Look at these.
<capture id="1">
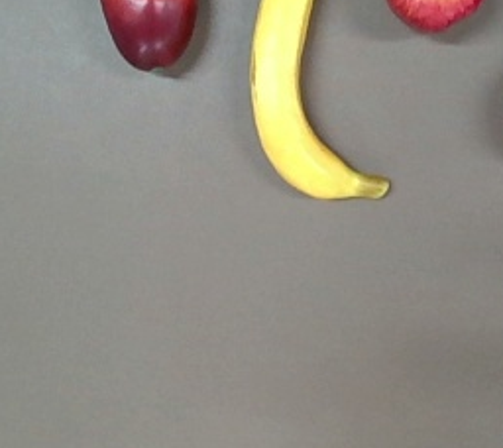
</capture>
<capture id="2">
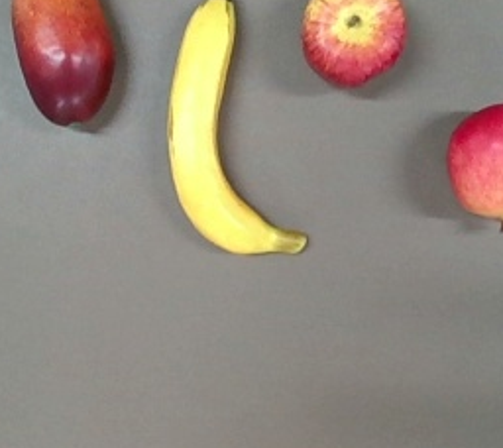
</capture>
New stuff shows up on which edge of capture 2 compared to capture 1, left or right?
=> right
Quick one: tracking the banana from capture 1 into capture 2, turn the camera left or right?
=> left
